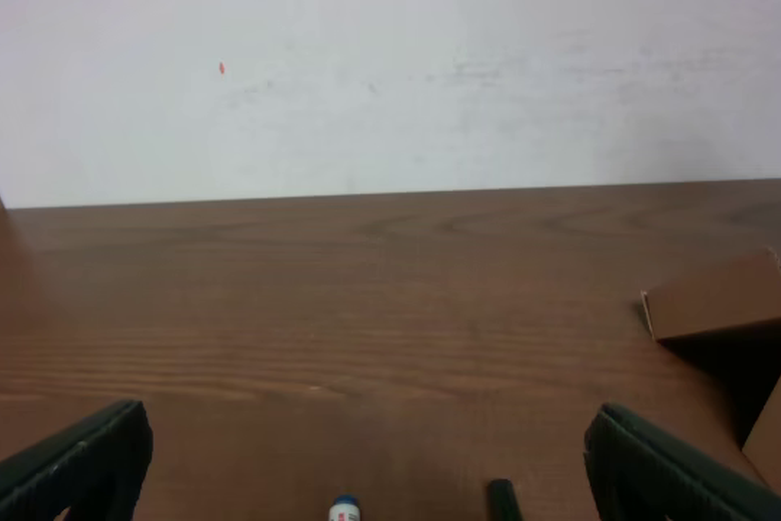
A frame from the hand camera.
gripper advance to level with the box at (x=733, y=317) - 151 millimetres
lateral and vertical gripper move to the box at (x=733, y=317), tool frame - right: 209 millimetres, then down: 72 millimetres
